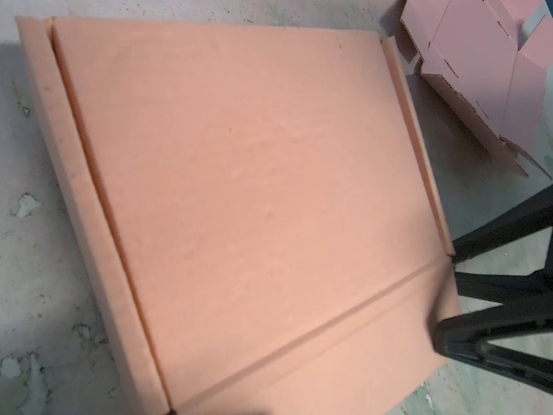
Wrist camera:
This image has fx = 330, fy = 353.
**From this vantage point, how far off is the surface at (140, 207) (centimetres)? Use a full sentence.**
The z-distance from the camera to the surface at (140, 207) is 8.6 cm.

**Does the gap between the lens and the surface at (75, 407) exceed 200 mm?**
no

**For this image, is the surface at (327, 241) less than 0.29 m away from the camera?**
yes

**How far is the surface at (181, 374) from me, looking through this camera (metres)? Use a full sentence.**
The z-distance from the camera to the surface at (181, 374) is 0.081 m.

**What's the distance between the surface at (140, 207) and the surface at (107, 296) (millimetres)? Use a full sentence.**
The real-world distance between the surface at (140, 207) and the surface at (107, 296) is approximately 24 mm.

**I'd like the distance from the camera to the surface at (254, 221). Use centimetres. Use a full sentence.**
Seen from the camera, the surface at (254, 221) lies at a depth of 10.9 cm.

